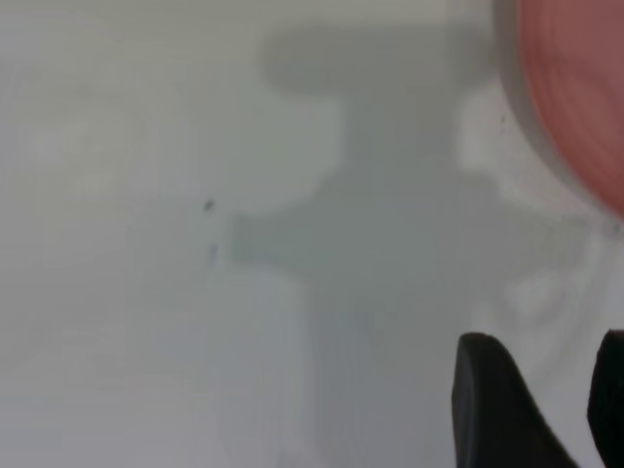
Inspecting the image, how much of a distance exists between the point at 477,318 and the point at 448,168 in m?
0.071

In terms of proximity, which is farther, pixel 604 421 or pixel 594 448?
pixel 594 448

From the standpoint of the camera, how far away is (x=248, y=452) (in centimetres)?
30.7

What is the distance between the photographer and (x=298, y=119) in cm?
26.6

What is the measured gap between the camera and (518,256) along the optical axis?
26.9cm

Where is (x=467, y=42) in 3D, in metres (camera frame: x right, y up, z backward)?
(0.062, 0.083, -0.252)

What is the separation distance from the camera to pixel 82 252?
292mm

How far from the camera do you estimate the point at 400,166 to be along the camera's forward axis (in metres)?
0.266

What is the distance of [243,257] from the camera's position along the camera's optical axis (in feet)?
0.930

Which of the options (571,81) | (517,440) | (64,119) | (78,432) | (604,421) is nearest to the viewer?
(517,440)

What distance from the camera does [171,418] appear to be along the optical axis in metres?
0.307

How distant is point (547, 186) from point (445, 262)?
5.5 centimetres

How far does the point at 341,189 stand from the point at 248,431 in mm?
133

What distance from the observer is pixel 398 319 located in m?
0.282

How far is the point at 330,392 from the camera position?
0.294m

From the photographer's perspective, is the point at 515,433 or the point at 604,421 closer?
the point at 515,433

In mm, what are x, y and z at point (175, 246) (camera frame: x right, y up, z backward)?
(-69, -2, -286)

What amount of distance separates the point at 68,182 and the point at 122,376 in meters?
0.100

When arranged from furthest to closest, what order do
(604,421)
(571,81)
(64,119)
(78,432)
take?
(78,432), (64,119), (571,81), (604,421)

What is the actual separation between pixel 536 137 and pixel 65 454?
283mm

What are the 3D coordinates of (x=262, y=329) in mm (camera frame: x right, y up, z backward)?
(-27, -43, -291)

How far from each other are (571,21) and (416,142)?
0.077 metres
